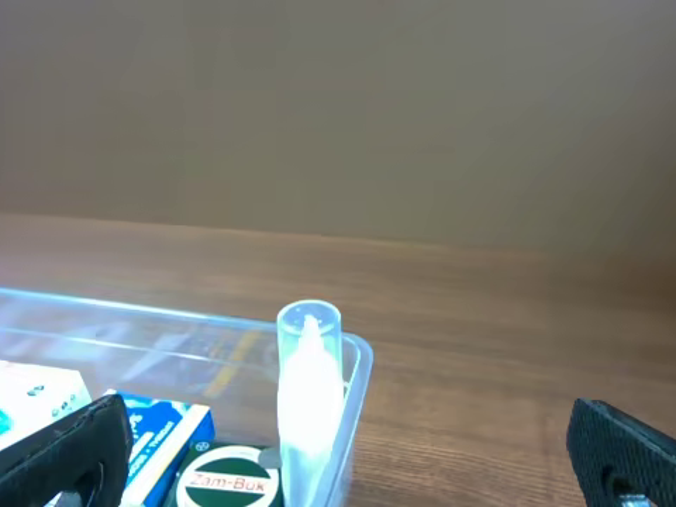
How far must the jaws travel forward to reach the level of the container near (183, 357) (centimeters)? Just the number.
18.0

what sideways move puts the gripper in line with the container near (183, 357) (centimeters)? Just the number. Positive means right.
-12.3

